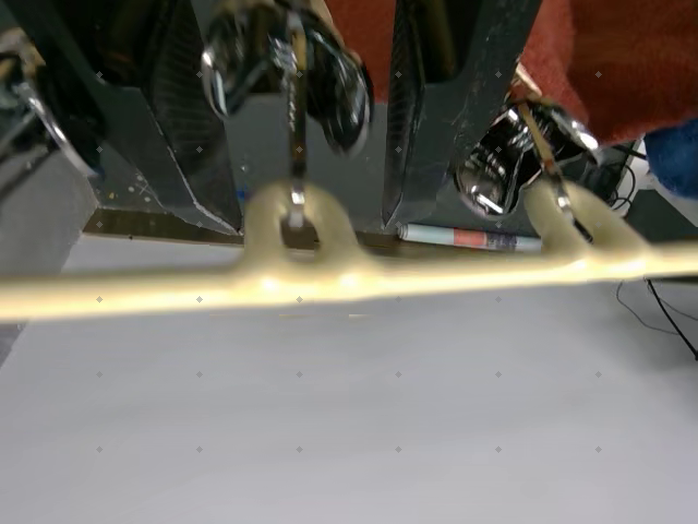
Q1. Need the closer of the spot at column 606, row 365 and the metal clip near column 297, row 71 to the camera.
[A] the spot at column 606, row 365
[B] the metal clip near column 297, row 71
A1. B

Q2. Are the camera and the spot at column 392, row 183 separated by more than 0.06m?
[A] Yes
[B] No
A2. A

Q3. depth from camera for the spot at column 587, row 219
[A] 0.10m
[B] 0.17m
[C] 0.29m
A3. A

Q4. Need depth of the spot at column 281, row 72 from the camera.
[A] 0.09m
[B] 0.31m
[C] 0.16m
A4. A

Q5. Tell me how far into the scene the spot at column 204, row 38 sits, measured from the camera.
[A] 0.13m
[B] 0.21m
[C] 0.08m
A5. C

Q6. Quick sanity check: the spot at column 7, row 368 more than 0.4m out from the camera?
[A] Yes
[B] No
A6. A

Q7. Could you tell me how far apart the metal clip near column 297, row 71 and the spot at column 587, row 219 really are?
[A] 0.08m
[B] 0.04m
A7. A

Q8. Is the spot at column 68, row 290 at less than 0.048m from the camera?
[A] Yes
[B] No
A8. B

